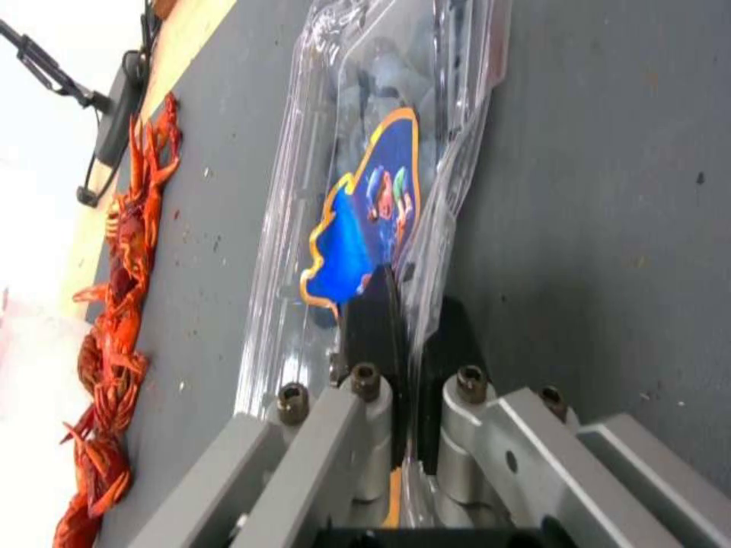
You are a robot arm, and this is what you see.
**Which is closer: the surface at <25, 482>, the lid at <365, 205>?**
The lid at <365, 205>

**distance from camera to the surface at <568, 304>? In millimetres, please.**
~106 mm

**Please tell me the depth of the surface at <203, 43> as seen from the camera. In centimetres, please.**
~40.7 cm

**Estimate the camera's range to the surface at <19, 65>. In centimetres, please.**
~73.5 cm

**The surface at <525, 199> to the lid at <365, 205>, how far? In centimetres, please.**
~5.9 cm

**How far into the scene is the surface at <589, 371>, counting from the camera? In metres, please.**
~0.099 m

